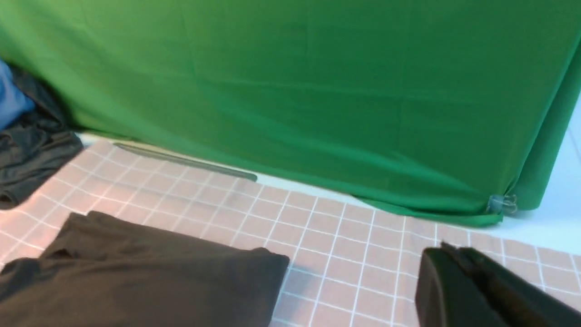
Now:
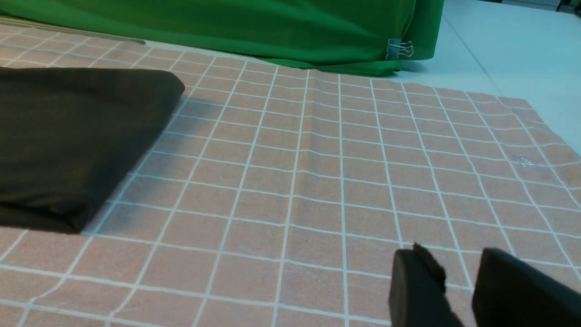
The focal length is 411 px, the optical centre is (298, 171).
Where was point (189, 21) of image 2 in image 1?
[296, 162]
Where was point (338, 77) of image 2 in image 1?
[435, 229]
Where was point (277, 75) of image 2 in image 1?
[373, 225]
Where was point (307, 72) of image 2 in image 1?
[404, 222]
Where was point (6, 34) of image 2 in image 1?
[146, 171]
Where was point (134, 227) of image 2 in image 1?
out of view
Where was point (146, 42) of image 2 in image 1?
[257, 177]
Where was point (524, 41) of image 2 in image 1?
out of view
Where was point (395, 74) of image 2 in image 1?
[496, 224]
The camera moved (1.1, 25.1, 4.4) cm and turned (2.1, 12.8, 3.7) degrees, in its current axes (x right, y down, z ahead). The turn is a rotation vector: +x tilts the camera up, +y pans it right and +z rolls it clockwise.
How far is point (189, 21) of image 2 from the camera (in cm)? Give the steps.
Match in image 1: (296, 162)
Lens distortion: small
Corrected for the turn = (296, 162) rotated by (-2.1, -12.8, -3.7) degrees = (202, 180)
Shift in y = 180 - 21 = 159 px
Pixels from centre = 180 - 171 = 9 px
Depth = (focal length · move down - pixels from centre · move ahead) / shift = (411 · 25.1 - 9 · 4.4) / 159 = (10316.1 - 39.6) / 159 = 10276.5 / 159 = 64.6 cm
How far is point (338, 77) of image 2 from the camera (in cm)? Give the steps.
Match in image 1: (435, 229)
Lens distortion: small
Corrected for the turn = (435, 229) rotated by (-2.1, -12.8, -3.7) degrees = (343, 236)
Shift in y = 236 - 77 = 159 px
Pixels from centre = 236 - 171 = 65 px
Depth = (focal length · move down - pixels from centre · move ahead) / shift = (411 · 25.1 - 65 · 4.4) / 159 = (10316.1 - 286) / 159 = 10030.1 / 159 = 63.1 cm
